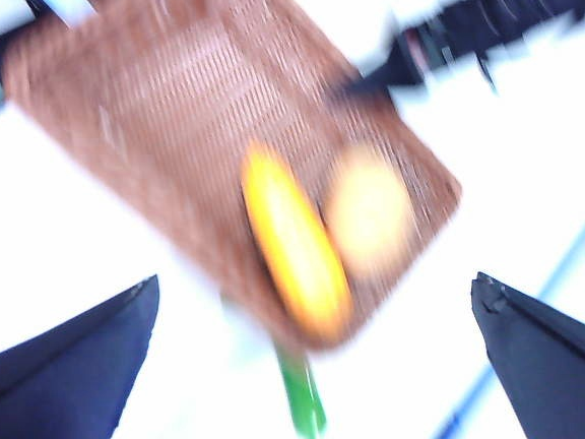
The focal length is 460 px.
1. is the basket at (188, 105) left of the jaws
yep
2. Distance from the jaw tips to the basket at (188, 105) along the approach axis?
It's 0.270 m.
